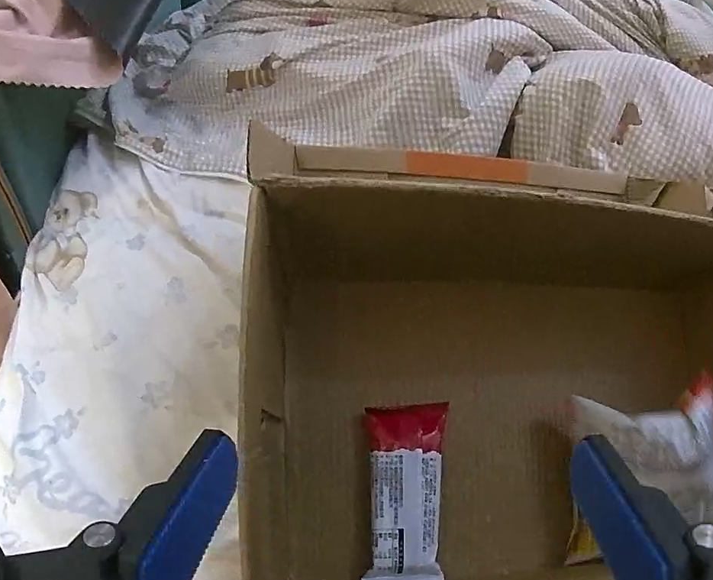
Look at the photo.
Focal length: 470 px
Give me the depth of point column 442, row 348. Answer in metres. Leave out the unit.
0.256
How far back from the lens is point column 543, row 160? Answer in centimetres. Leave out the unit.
40.9
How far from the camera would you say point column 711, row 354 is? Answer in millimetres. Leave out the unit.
240
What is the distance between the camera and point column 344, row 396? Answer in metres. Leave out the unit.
0.245
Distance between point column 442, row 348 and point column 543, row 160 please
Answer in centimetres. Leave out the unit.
25.4
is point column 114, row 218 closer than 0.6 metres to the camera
yes
